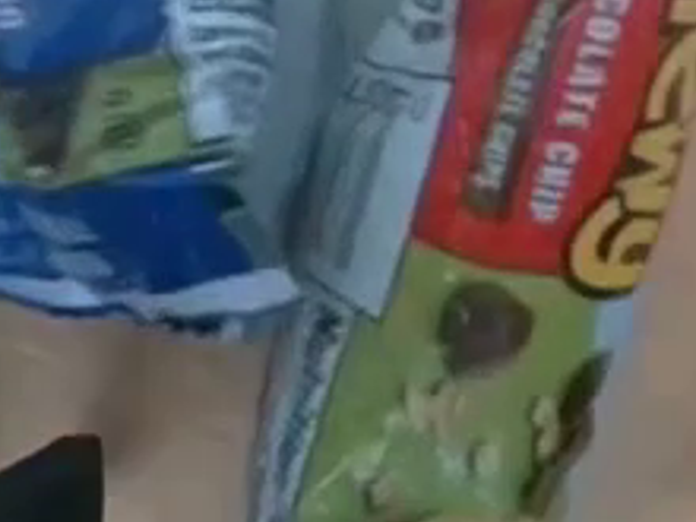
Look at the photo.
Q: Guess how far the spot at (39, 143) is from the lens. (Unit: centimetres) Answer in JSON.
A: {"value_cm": 8.1}
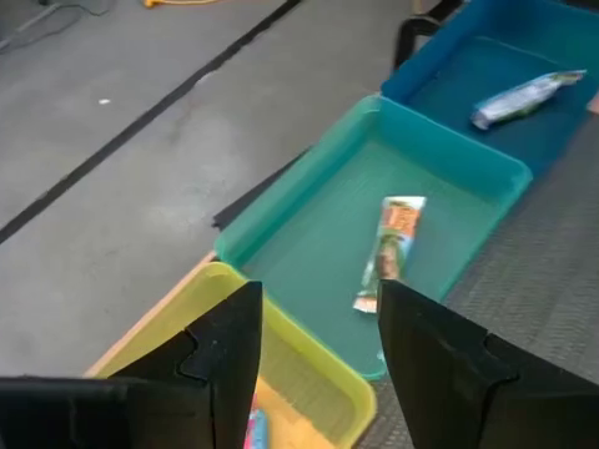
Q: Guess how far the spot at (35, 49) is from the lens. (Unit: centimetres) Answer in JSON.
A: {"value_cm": 214.3}
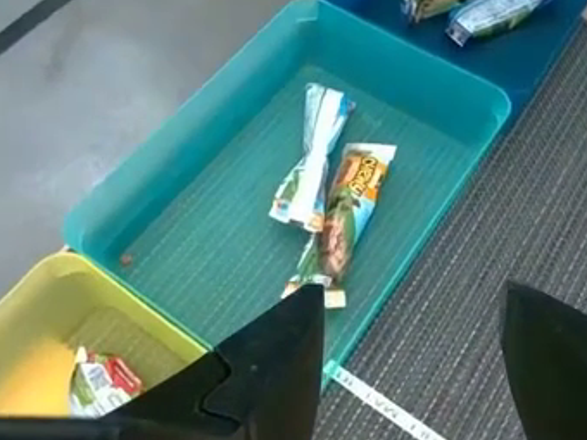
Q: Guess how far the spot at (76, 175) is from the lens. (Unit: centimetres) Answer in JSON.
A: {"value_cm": 143.2}
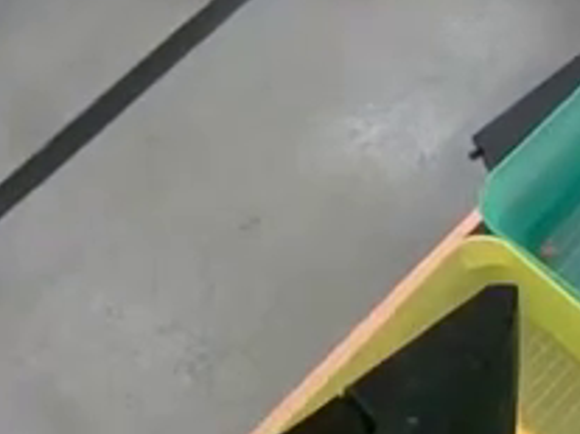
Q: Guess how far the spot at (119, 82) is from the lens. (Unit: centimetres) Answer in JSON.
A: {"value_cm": 184.8}
